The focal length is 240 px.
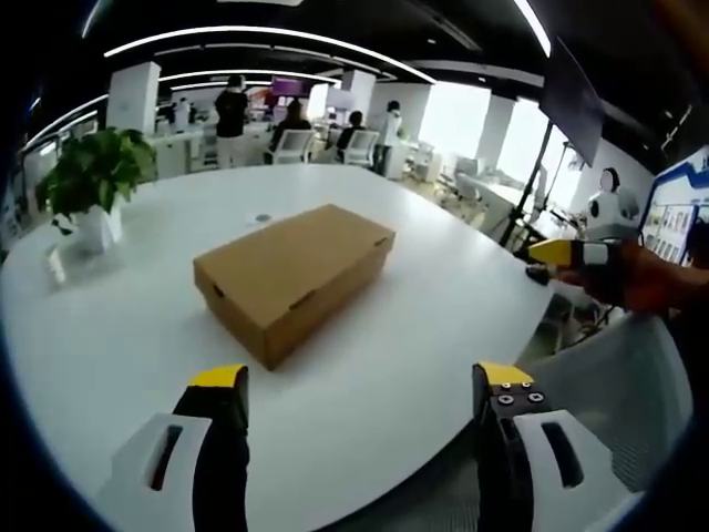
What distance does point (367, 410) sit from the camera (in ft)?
0.776

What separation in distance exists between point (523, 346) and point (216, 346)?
1.678 ft

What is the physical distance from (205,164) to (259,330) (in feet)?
10.439

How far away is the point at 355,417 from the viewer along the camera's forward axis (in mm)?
228

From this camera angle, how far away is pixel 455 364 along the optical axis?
0.310 m

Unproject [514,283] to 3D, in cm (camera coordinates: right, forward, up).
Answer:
(40.9, 53.8, -4.7)

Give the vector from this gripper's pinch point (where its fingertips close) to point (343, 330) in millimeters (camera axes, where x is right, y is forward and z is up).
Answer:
(-25, 208, -44)

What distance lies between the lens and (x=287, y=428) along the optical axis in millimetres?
200

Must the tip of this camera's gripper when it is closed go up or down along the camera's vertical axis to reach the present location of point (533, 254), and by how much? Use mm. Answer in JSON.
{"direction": "up", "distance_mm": 61}

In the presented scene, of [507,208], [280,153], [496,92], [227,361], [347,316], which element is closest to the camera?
[227,361]

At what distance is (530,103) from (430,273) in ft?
16.805

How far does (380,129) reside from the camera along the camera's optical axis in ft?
10.864

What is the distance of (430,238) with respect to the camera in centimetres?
64.3

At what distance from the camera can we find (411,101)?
15.829 ft

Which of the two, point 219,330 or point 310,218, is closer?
point 219,330

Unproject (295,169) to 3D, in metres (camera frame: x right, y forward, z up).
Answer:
(-0.317, 1.012, 0.454)

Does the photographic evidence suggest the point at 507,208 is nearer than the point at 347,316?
No

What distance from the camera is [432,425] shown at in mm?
228

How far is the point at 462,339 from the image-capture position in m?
0.353

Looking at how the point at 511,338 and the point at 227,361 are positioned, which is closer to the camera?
the point at 227,361

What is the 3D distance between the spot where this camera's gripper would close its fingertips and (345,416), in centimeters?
15.8

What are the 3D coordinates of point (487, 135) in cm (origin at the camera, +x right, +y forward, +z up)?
(263.5, 389.0, 272.7)

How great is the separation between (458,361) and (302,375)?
224mm

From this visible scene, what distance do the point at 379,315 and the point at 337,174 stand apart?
0.834 m

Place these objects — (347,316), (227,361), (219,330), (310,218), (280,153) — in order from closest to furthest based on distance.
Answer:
(227,361), (219,330), (347,316), (310,218), (280,153)

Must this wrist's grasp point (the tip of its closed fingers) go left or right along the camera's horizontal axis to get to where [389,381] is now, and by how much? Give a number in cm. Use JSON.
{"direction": "right", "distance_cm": 3.7}

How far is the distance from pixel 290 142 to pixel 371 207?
218.1 cm
